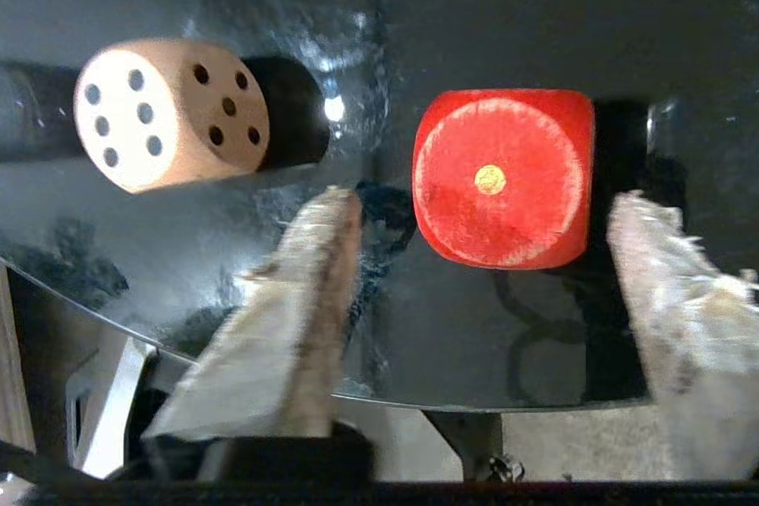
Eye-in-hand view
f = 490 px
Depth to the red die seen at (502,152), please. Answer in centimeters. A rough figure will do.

Close to 13 centimeters.

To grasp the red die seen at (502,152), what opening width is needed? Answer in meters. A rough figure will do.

I'd say 0.05 meters.

